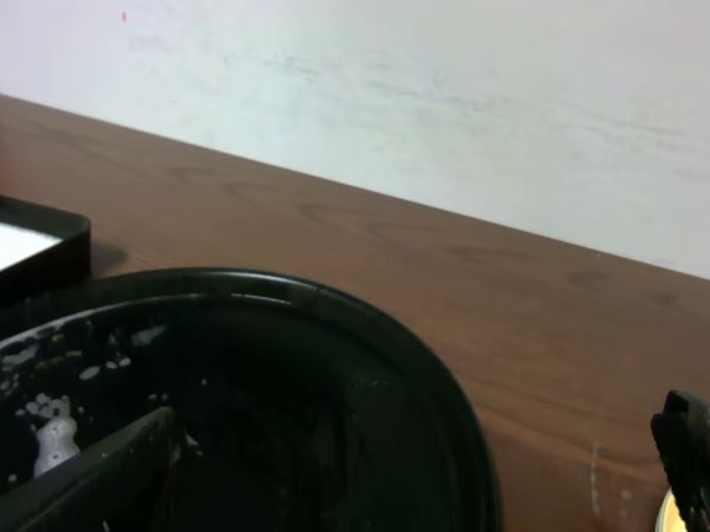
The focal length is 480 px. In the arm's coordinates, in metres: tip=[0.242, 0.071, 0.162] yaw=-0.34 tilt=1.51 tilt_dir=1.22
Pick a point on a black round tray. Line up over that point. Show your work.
Black round tray: at (326, 415)
Spot straight below the gripper: below the image
Error right in the image: about -0.033 m
Error up in the image: about 0.155 m
Image right, in the arm's axes = (cos(yaw), sin(yaw)) = (cos(-0.34), sin(-0.34)) = (0.943, -0.333)
Image up, in the arm's axes = (-sin(yaw), cos(yaw)) = (0.333, 0.943)
Move = error right * image right + error up * image up = -0.033 * (0.943, -0.333) + 0.155 * (0.333, 0.943) = (0.020, 0.157) m
New position = tip + move = (0.242, 0.071) + (0.020, 0.157) = (0.262, 0.228) m
Length of the move = sqrt(0.020^2 + 0.157^2) = 0.158 m
Lined up already (within 0.02 m)? 0.158 >= 0.02, so no
